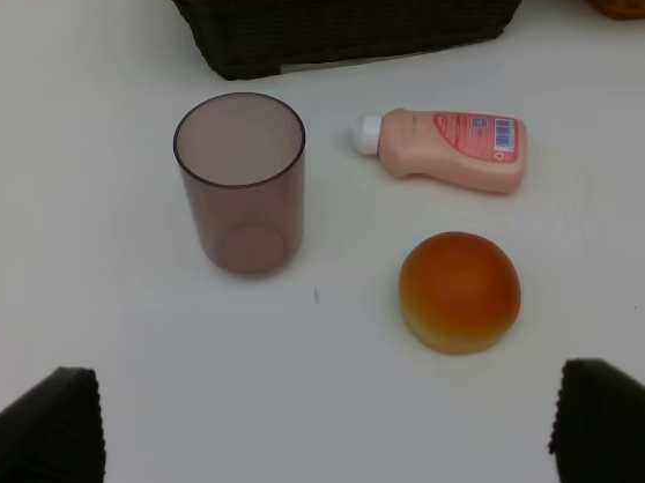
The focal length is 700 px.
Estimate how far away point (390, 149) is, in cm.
46.1
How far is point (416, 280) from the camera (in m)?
0.39
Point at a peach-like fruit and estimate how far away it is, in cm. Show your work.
Location: (460, 291)
Endpoints: (460, 232), (460, 354)
Size in the image = 354 - 232 = 122 px
Actual size ~ 6.8 cm
Distance = focal length * actual size / size in the image = 700 * 6.8 / 122 = 39.0 cm
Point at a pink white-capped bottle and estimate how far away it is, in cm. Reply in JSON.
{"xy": [446, 147], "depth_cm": 45.1}
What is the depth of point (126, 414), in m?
0.38
